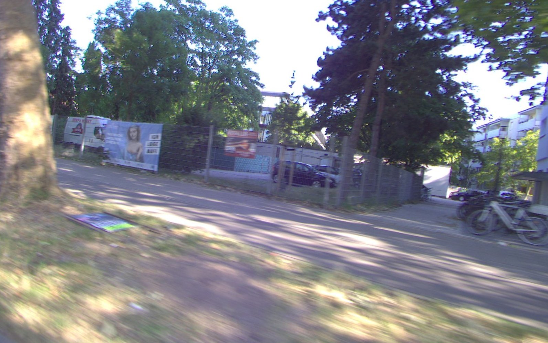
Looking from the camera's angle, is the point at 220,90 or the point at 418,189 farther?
the point at 220,90

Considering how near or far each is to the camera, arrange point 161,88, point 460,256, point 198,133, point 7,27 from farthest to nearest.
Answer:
point 161,88 > point 198,133 > point 460,256 > point 7,27

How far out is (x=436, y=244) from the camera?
6623 millimetres

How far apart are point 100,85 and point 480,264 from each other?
1750 cm

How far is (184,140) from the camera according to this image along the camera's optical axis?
13973 millimetres

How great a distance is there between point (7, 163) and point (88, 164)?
9861mm

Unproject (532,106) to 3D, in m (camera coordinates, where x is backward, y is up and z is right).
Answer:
(-7.97, 1.40, 5.79)

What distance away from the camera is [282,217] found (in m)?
7.42

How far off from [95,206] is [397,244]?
5.28 m

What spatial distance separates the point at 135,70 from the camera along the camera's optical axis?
1614cm

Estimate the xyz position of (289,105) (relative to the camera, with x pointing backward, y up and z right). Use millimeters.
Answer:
(-11828, 2191, 531)

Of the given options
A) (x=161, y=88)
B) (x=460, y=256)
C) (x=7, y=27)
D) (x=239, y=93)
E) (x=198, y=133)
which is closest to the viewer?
(x=7, y=27)

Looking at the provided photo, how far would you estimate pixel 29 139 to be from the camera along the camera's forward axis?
5.03 m

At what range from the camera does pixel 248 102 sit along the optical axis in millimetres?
31594

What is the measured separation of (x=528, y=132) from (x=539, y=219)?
52.6 meters

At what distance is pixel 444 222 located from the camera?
1160 centimetres

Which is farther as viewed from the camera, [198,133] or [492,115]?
[492,115]

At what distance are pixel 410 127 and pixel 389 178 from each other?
4.86m

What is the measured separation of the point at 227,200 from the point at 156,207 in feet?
7.77

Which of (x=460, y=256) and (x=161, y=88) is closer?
(x=460, y=256)

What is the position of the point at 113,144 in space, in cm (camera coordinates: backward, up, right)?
(-1397, 109, -676)

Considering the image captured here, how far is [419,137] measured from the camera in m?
19.8

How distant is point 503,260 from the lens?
605 cm
